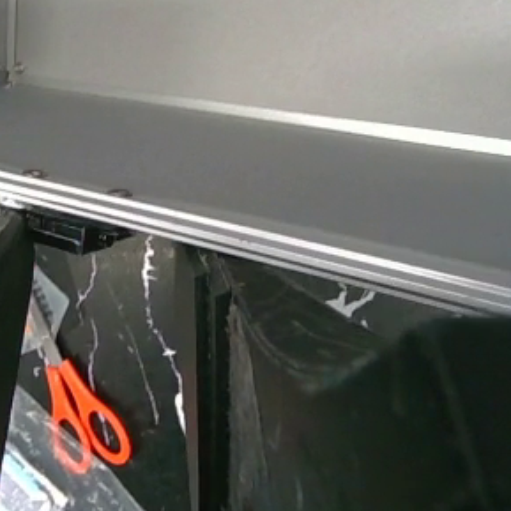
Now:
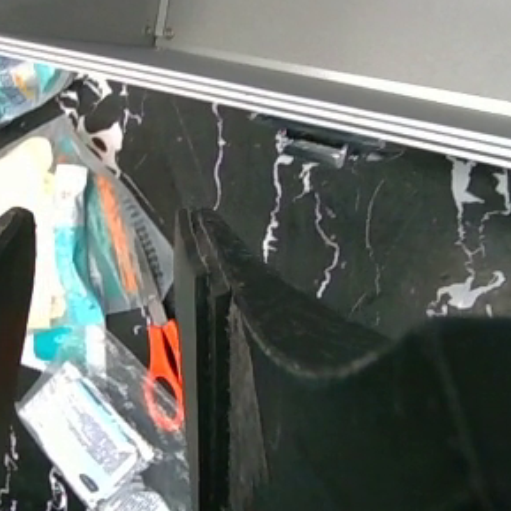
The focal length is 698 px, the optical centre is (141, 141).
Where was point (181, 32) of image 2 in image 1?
[30, 66]
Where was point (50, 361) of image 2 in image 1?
out of view
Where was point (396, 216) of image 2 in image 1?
hidden
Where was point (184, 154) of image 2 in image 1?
hidden
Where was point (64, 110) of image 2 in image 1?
out of view
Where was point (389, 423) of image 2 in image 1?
on the gripper
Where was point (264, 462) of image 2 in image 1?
on the gripper
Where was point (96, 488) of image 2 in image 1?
out of view
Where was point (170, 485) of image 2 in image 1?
out of view
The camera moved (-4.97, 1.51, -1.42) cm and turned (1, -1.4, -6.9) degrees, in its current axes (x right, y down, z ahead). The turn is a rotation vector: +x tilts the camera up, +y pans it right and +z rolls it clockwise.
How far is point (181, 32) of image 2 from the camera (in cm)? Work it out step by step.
In image 1: (30, 66)
Lens distortion: small
With the camera's turn undone = (30, 66) rotated by (-1, 1.4, 6.9) degrees = (57, 67)
Disparity in x = 57 - 181 = -124 px
Pixels from centre = 57 - 141 = -84 px
Depth = (focal length * move right - pixels from centre * move ahead) / disparity = (698 * (-4.97) - (-84) * (-1.42)) / (-124) = (-3469.06 - 119.28) / (-124) = -3588.34 / (-124) = 28.9 cm
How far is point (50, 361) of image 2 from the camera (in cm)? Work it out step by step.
In image 1: out of view, so can't triangulate
Estimated depth: about 35.1 cm
